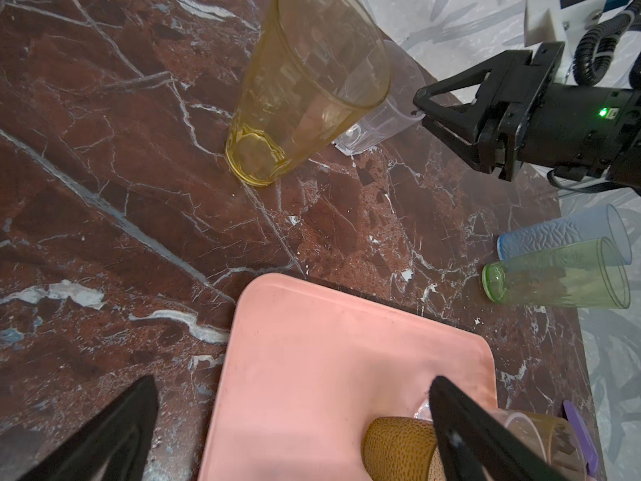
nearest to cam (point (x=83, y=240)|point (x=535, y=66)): point (x=83, y=240)
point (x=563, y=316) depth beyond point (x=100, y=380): 0.45 metres
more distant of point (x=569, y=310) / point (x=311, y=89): point (x=569, y=310)
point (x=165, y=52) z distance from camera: 0.24 metres
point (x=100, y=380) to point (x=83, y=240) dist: 0.09 metres
